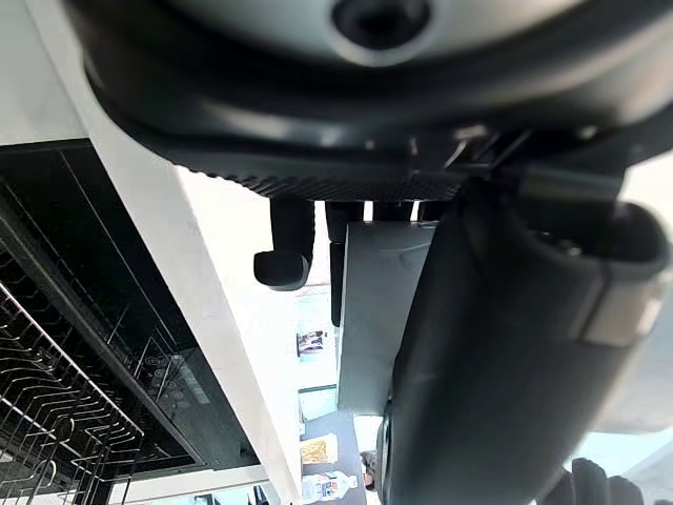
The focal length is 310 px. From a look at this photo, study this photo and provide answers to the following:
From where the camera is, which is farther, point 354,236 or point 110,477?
point 110,477

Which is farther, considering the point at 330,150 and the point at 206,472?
the point at 206,472

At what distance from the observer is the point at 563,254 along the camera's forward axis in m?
0.04

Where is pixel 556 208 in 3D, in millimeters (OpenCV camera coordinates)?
(30, -8, 46)

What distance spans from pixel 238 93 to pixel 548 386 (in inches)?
2.52

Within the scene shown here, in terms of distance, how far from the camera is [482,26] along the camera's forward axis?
0.04 meters

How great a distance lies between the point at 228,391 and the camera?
341mm

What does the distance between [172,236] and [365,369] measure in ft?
0.55

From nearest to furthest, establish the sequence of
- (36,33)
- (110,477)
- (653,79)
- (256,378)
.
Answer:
(653,79) < (36,33) < (256,378) < (110,477)

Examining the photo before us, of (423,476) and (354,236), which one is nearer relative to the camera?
(423,476)

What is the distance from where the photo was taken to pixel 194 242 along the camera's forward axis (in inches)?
8.37

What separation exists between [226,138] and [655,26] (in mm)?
57

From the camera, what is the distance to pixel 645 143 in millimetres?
43

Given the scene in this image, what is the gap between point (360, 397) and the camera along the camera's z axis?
0.369ft

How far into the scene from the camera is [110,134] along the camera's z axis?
163 millimetres

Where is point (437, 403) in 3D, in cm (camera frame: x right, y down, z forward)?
(1.7, 2.7, 6.2)

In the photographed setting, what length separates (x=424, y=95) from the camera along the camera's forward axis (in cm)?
4.3

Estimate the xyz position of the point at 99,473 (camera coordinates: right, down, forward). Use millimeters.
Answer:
(-434, 354, 535)

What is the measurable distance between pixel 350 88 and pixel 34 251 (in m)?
0.32

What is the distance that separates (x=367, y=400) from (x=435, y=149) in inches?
3.57

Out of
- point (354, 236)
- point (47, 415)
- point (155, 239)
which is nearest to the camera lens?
point (354, 236)

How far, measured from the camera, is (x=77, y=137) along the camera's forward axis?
17.3cm

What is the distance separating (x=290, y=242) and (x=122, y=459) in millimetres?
652
